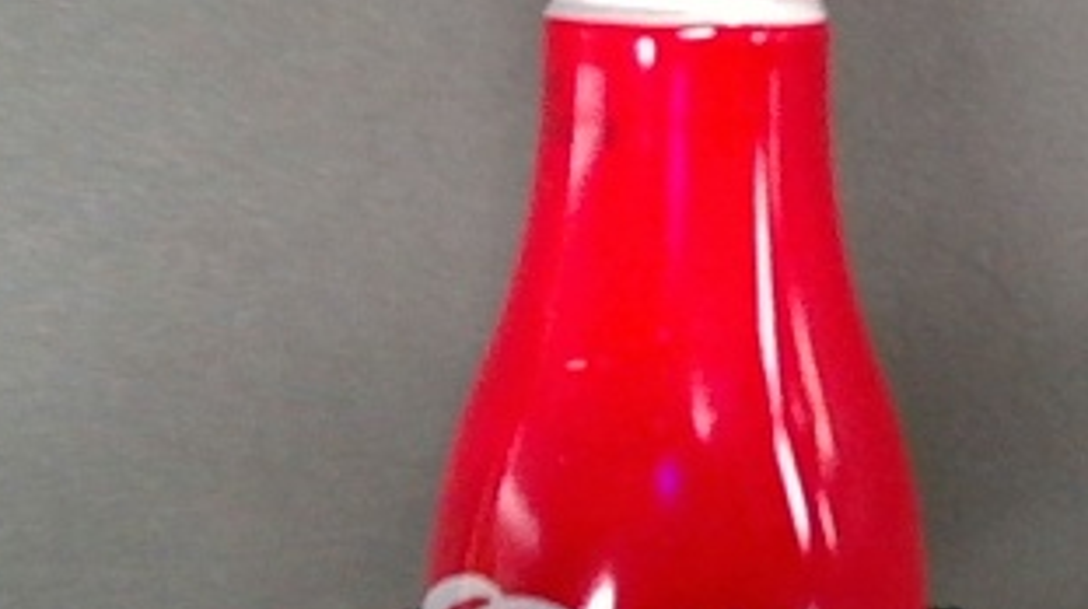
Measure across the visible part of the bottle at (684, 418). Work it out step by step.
True size ≈ 3.9 cm
Opposite edges: (467, 418), (893, 418)
Size in pixels = 893 - 467 = 426 px
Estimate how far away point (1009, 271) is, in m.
0.163
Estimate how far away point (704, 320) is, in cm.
11.5
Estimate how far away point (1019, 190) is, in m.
0.162
